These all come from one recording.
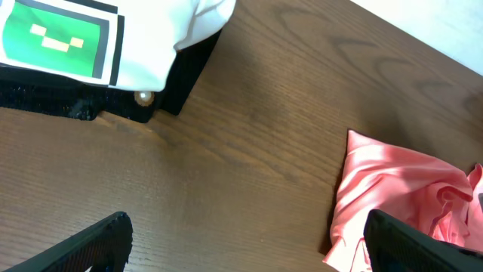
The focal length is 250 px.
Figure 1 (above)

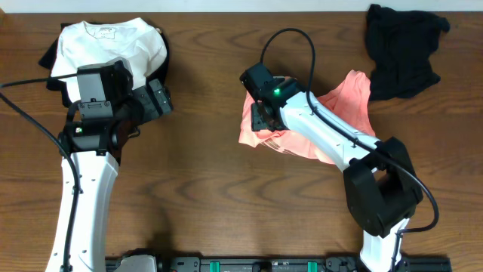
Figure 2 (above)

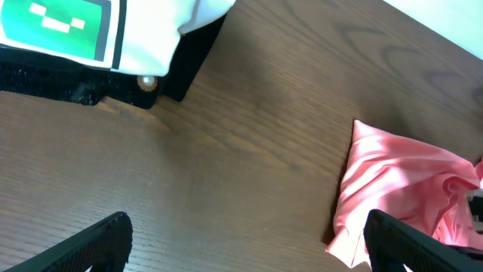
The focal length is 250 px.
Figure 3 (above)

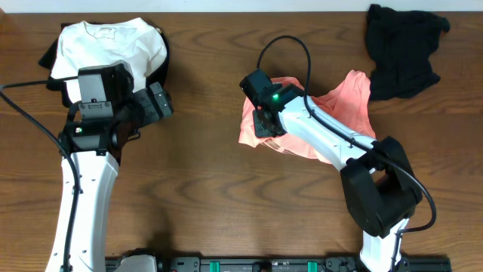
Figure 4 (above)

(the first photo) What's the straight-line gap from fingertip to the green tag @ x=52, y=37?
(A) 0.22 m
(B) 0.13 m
A
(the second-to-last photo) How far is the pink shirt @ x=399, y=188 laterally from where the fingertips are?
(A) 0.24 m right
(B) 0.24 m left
A
